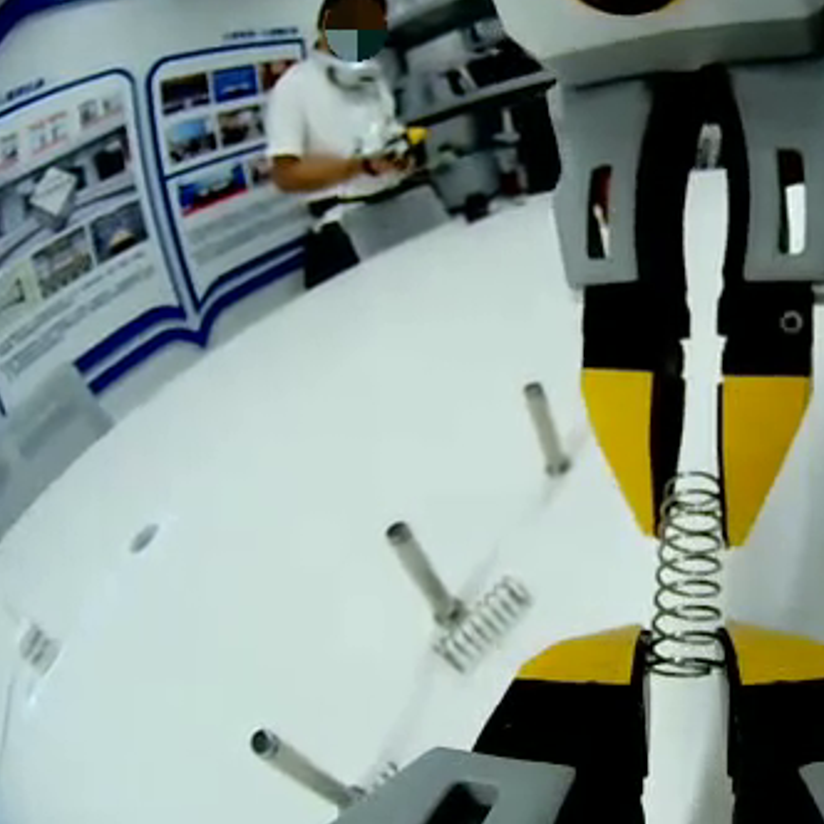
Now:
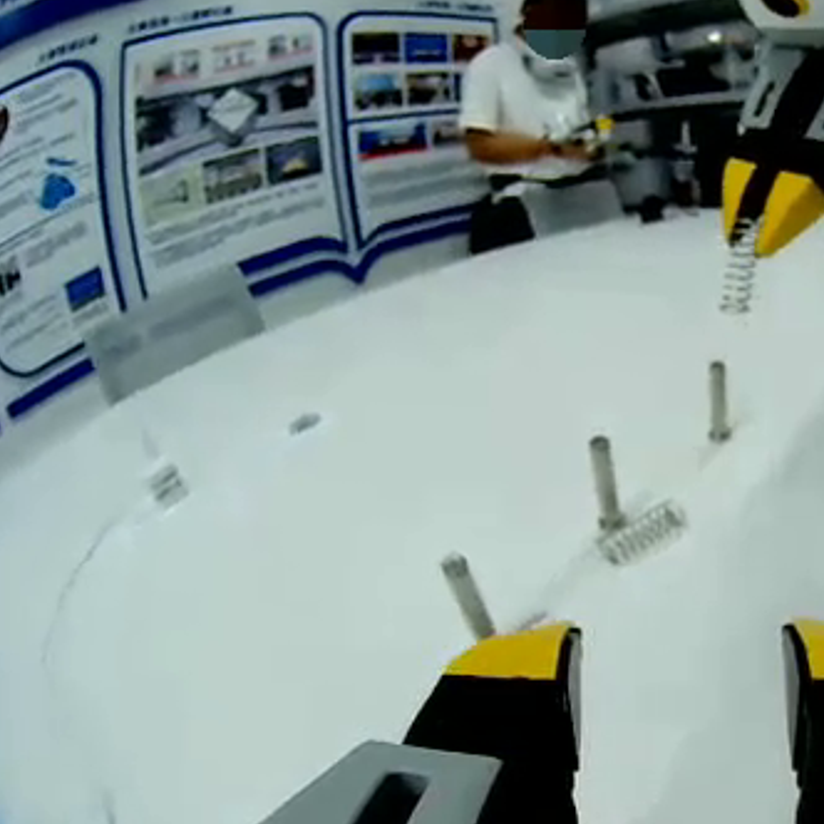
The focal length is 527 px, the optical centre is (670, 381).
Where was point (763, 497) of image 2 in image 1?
[620, 541]
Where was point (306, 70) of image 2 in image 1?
[119, 132]
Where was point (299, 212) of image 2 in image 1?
[131, 285]
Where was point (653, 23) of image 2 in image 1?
[462, 15]
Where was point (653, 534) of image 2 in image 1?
[497, 621]
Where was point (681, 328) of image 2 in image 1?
[507, 337]
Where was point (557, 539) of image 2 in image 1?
[393, 647]
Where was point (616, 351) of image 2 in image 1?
[438, 380]
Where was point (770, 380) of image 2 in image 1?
hidden
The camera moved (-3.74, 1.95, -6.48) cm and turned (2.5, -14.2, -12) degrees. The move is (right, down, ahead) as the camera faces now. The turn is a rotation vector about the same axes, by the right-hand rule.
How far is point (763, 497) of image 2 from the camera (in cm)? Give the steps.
In image 1: (620, 541)
Lens distortion: small
Without the rotation = (620, 541) rotated by (-2.5, 14.2, 12) degrees = (715, 566)
Parallax in y = 566 - 497 = 69 px
Pixels from centre = 566 - 381 = 185 px
Depth = (focal length * move down - pixels from centre * move ahead) / parallax = (527 * 1.95 - 185 * (-6.48)) / 69 = (1027.65 - (-1198.8)) / 69 = 2226.45 / 69 = 32.3 cm
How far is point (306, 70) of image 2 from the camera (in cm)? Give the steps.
In image 1: (119, 132)
Lens distortion: too large to triangulate
Depth by eye ≈ 148.3 cm
